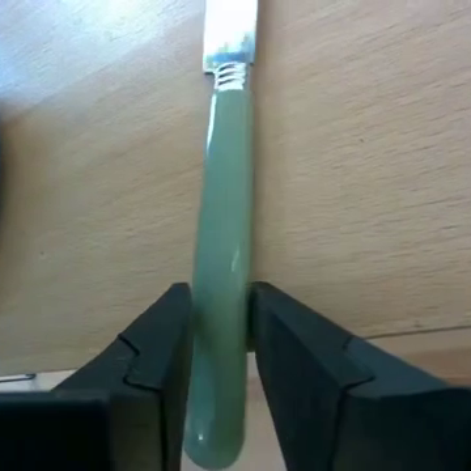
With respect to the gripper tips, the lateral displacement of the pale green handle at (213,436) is 0.2 inches left.
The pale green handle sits 3.7 inches from the camera.
